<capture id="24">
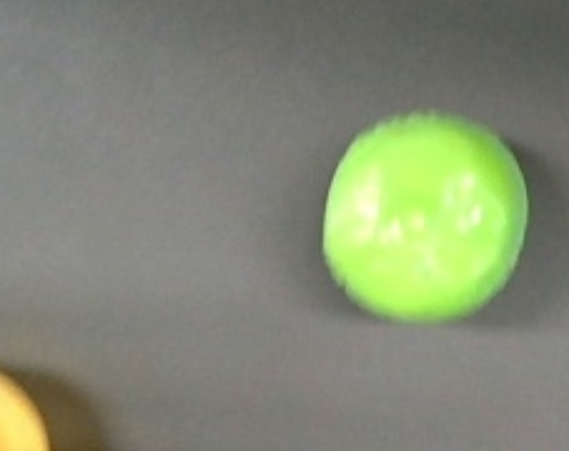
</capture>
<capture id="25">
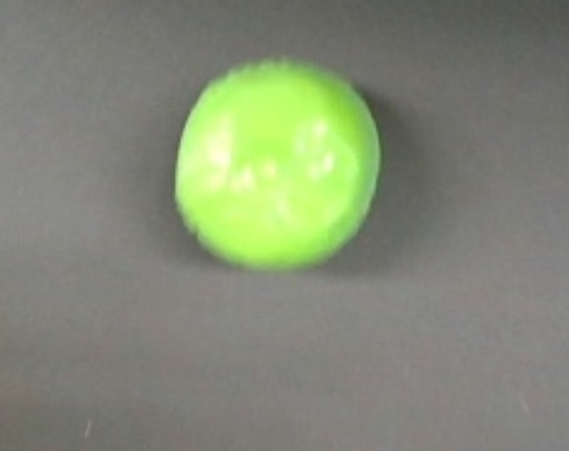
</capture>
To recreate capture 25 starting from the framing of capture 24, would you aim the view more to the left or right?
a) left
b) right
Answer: b
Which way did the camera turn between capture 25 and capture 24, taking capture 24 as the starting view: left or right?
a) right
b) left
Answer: a
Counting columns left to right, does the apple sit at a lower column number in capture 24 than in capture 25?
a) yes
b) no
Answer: b
